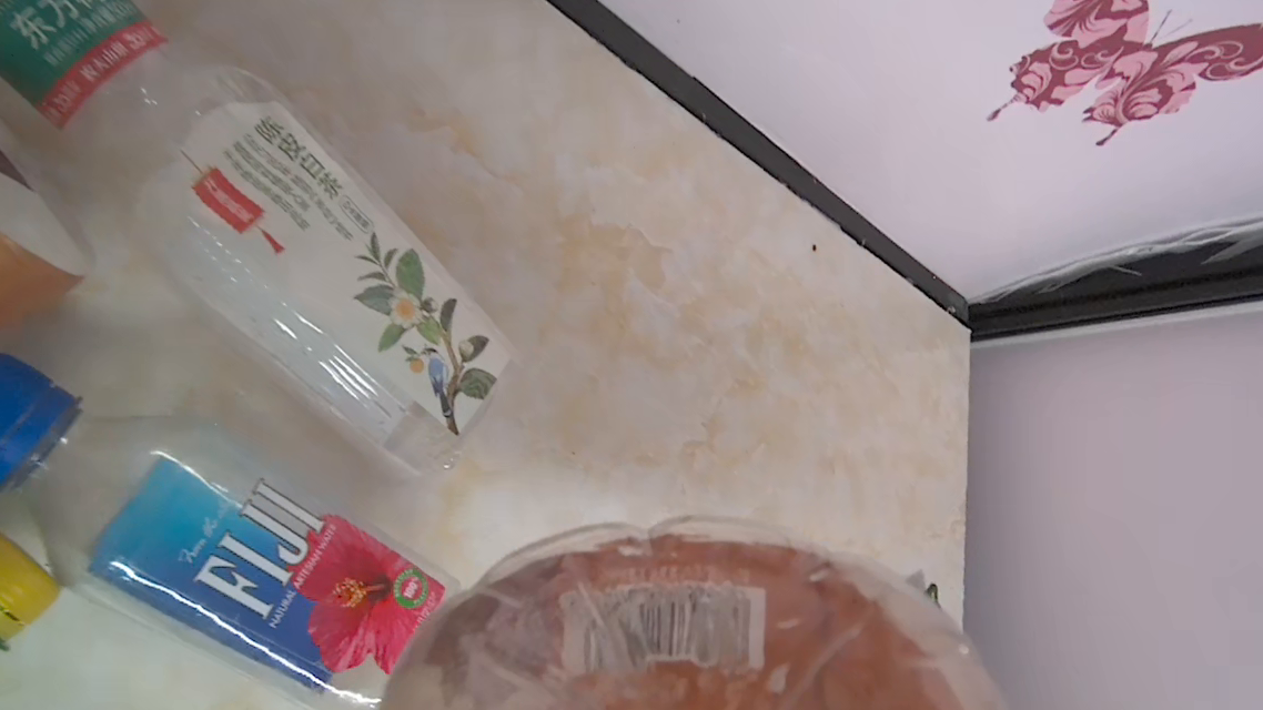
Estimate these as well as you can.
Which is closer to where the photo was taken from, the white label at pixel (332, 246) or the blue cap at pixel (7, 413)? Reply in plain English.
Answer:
Between the white label at pixel (332, 246) and the blue cap at pixel (7, 413), the one more in the foreground is the blue cap.
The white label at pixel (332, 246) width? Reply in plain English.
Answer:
The width across the white label at pixel (332, 246) works out to 4.5 cm.
